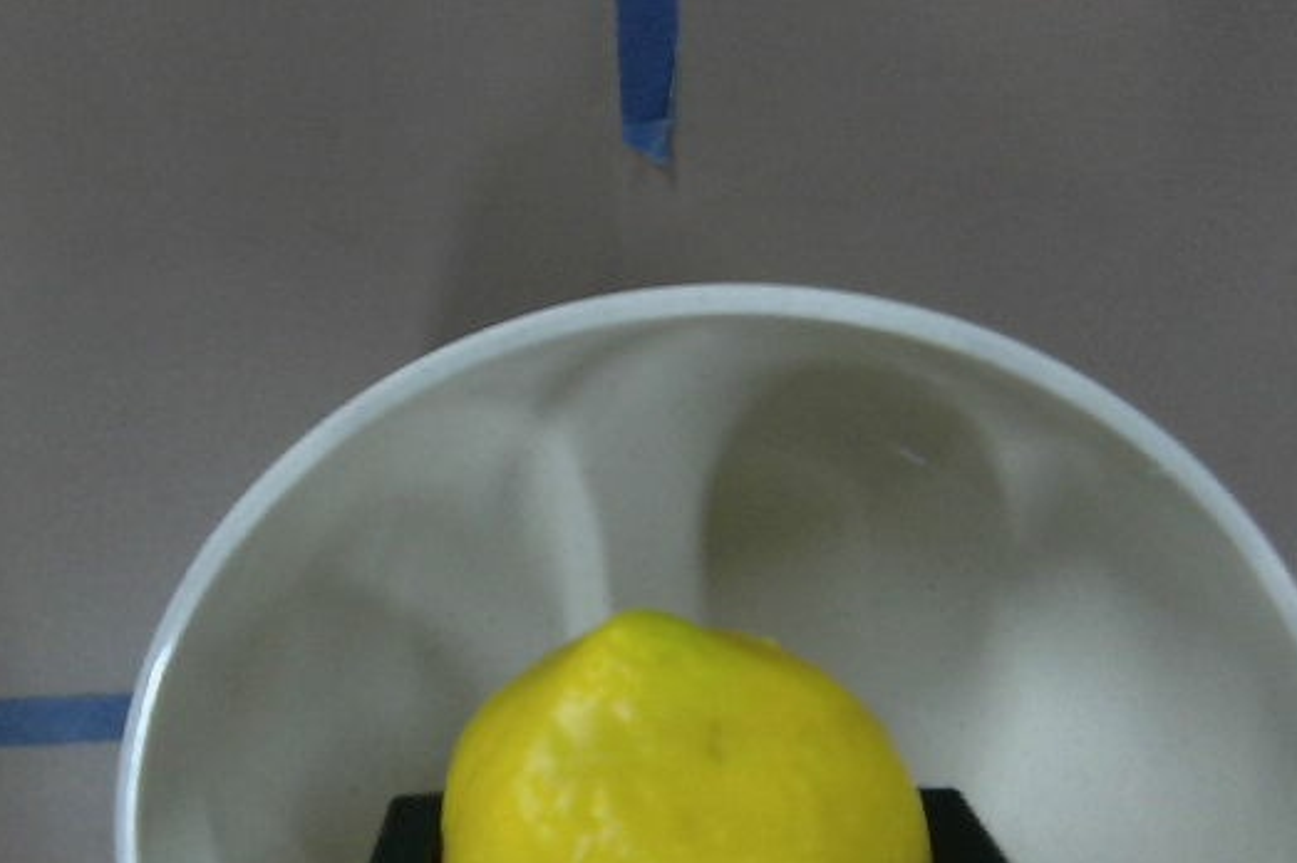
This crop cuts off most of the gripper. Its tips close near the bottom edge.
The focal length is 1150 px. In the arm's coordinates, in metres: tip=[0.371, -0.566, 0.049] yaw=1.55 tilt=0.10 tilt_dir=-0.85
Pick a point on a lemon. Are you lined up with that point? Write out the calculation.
Lemon: at (685, 829)
Spot straight below the gripper: (673, 691)
Error right in the image: about 0.002 m
Error up in the image: about 0.020 m, after correcting for the viewing angle (in raw pixels, the point is below the landing spot)
Image right, in the arm's axes = (cos(yaw), sin(yaw)) = (cos(1.55), sin(1.55)) = (0.021, 1.000)
Image up, in the arm's axes = (-sin(yaw), cos(yaw)) = (-1.000, 0.021)
Move = error right * image right + error up * image up = 0.002 * (0.021, 1.000) + 0.020 * (-1.000, 0.021) = (-0.020, 0.002) m
New position = tip + move = (0.371, -0.566) + (-0.020, 0.002) = (0.351, -0.564) m
Distance to move = sqrt((-0.020)^2 + 0.002^2) = 0.02010 m
Lined up (within 0.02 m)? 0.02010 >= 0.02, so no
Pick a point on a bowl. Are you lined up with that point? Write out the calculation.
Bowl: at (876, 484)
Spot straight below the gripper: (673, 691)
Error right in the image: about 0.035 m
Error up in the image: about 0.040 m
Image right, in the arm's axes = (cos(yaw), sin(yaw)) = (cos(1.55), sin(1.55)) = (0.021, 1.000)
Image up, in the arm's axes = (-sin(yaw), cos(yaw)) = (-1.000, 0.021)
Move = error right * image right + error up * image up = 0.035 * (0.021, 1.000) + 0.040 * (-1.000, 0.021) = (-0.039, 0.036) m
New position = tip + move = (0.371, -0.566) + (-0.039, 0.036) = (0.332, -0.530) m
Distance to move = sqrt((-0.039)^2 + 0.036^2) = 0.053 m
Lined up (within 0.02 m)? 0.053 >= 0.02, so no
